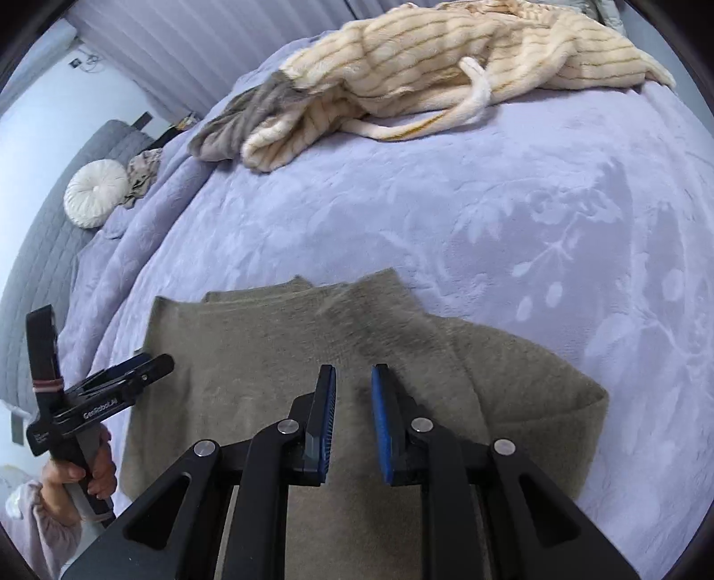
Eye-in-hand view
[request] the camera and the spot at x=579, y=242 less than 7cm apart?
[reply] No.
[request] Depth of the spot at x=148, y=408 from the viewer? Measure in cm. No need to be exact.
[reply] Approximately 23cm.
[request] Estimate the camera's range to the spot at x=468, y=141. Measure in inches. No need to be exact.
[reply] Approximately 7in.
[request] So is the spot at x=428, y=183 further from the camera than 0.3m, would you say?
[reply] No.
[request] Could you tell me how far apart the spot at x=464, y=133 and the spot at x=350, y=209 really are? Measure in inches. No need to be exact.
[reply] Approximately 5in.
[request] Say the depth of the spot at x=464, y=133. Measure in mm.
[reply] Approximately 193mm.
